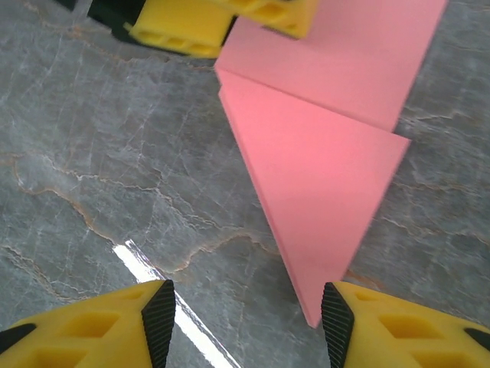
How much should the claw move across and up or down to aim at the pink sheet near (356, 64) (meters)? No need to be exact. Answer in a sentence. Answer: For a straight-on approach to the pink sheet near (356, 64), shift the end effector 0.06 m right and 0.06 m up.
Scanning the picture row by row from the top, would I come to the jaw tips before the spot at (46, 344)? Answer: Yes.
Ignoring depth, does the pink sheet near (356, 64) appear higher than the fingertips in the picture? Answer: Yes.
